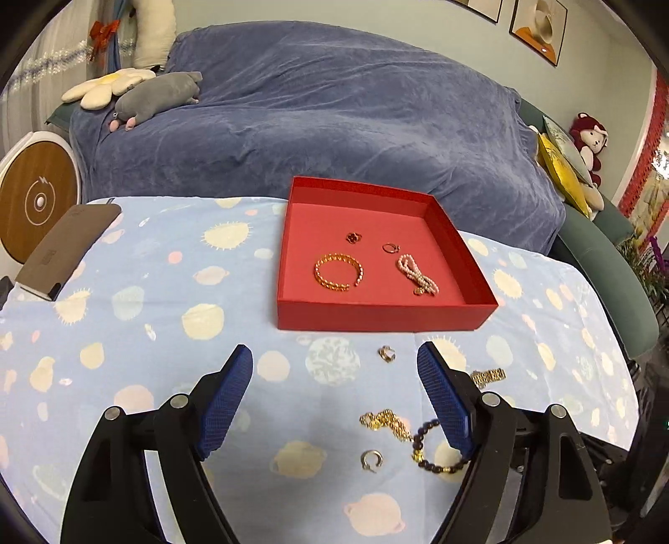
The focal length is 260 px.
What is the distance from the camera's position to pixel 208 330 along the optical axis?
228 millimetres

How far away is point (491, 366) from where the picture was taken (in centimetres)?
25.6

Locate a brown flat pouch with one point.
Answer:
(67, 247)

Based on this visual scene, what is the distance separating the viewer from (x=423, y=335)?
0.271 meters

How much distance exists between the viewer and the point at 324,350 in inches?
9.45

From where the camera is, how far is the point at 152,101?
2.101ft

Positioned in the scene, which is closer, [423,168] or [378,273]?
[378,273]

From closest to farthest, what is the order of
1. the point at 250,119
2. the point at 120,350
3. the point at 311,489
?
the point at 311,489, the point at 120,350, the point at 250,119

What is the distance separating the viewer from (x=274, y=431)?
18.0cm

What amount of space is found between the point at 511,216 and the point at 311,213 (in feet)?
2.897

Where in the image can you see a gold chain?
(385, 423)

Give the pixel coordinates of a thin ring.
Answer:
(391, 248)

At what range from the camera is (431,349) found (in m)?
0.102

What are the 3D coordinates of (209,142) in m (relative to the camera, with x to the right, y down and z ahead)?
(-0.403, -0.441, 0.671)

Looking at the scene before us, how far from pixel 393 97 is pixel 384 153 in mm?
466

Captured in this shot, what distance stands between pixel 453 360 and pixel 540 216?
3.412 ft

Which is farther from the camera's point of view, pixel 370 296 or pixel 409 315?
pixel 370 296

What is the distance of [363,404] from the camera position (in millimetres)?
211

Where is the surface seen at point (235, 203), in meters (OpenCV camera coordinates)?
(-0.157, -0.121, 0.369)

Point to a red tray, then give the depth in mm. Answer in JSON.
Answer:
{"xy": [385, 318], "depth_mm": 245}

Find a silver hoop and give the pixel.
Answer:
[370, 460]

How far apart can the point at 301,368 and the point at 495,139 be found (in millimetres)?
1387

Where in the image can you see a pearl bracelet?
(416,274)
